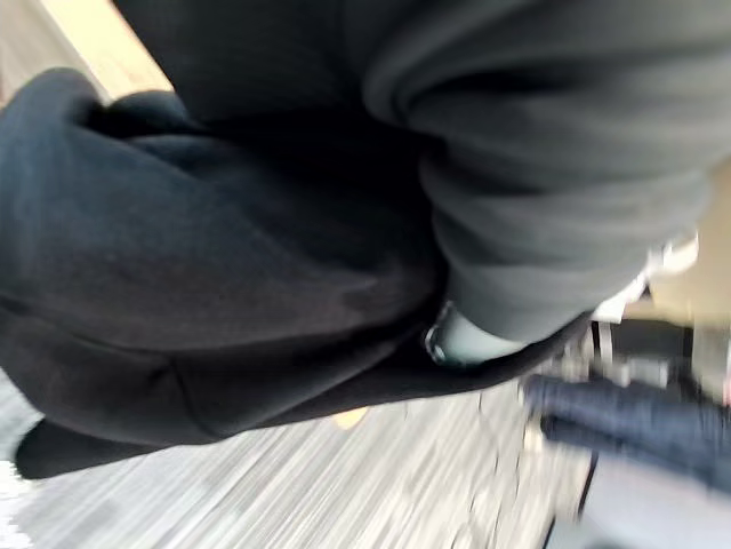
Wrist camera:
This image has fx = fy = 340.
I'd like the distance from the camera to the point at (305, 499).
In this image, the depth of the point at (305, 499) is roughly 93.7 cm.
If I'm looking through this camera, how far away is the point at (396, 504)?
From where the picture was taken, the point at (396, 504) is about 118.9 cm away.
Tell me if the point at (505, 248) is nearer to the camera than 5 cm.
no
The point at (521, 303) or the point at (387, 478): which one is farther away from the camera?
Measured from the camera, the farther of the point at (521, 303) and the point at (387, 478) is the point at (387, 478).
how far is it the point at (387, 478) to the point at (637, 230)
The point at (637, 230) lies at a distance from the point at (387, 478) of about 126.7 cm.
